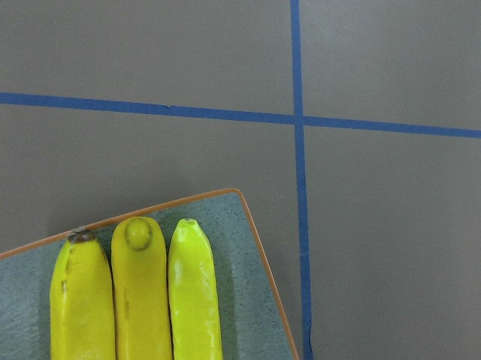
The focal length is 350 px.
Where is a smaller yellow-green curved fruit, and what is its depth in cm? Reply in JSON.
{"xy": [192, 292], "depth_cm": 24.6}
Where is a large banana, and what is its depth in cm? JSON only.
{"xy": [83, 329], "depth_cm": 22.2}
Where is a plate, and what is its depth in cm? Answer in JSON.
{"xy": [254, 326], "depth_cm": 27.3}
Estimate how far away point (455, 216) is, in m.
0.400
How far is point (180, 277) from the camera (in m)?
0.245
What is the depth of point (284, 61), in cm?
37.1
